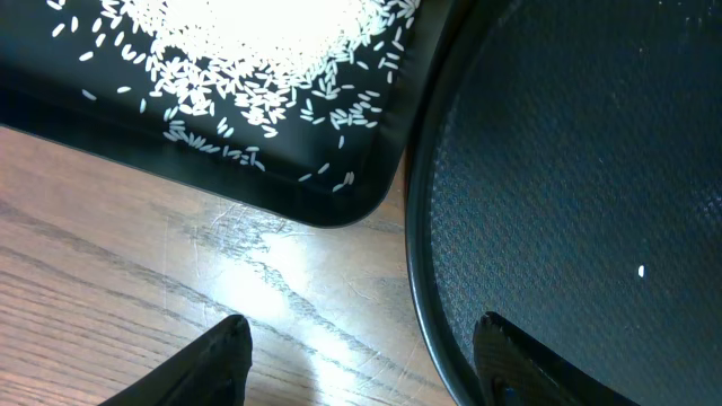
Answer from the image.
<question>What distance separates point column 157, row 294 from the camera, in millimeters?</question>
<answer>About 194 mm.</answer>
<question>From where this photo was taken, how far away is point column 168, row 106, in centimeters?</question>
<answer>About 17 cm.</answer>
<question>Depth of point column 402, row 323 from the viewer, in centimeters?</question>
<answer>About 21 cm.</answer>
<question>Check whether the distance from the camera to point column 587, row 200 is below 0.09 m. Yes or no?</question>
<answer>No.</answer>
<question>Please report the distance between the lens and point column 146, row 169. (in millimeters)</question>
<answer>About 158 mm.</answer>
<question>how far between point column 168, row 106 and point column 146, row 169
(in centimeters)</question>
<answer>About 4 cm.</answer>
